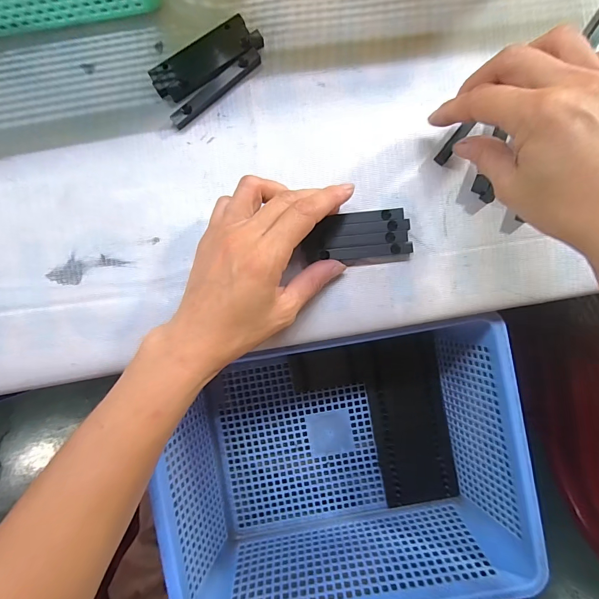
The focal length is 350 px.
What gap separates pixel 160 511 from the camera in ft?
0.92

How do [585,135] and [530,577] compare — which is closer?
[585,135]

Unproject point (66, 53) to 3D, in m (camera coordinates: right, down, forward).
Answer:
(-0.166, -0.175, 0.250)

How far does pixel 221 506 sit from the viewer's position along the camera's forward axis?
370mm

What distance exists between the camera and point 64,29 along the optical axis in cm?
24.9

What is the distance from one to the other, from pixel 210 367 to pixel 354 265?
0.12 meters

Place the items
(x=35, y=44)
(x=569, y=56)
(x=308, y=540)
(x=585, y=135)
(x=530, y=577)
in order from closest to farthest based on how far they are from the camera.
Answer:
(x=585, y=135) < (x=569, y=56) < (x=35, y=44) < (x=530, y=577) < (x=308, y=540)

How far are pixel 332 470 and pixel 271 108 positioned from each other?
35.5 cm

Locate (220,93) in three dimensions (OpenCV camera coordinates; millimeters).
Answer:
(-56, -147, 250)

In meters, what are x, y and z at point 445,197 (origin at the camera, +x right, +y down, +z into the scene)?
(0.106, -0.074, 0.255)

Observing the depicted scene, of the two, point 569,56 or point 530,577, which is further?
point 530,577

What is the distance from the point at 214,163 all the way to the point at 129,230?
3.09 inches

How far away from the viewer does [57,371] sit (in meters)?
0.26

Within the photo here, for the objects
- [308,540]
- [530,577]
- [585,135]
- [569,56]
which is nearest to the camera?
[585,135]

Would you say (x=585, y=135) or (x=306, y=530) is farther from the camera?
(x=306, y=530)

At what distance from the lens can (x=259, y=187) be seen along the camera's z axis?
219 millimetres

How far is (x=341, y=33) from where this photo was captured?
0.25 m

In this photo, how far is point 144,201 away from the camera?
25.4 centimetres

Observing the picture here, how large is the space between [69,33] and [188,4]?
87 mm

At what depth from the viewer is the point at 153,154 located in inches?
9.96

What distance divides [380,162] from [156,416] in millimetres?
226

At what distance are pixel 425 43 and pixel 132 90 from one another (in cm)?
21.1

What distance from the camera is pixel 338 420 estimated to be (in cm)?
38.4
